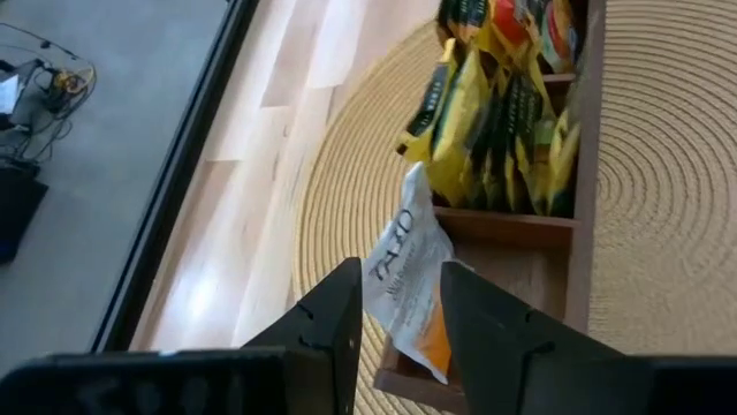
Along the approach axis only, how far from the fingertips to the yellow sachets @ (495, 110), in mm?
64 mm
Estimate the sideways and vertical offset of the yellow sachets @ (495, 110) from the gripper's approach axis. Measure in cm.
4.1 cm right, 4.2 cm up
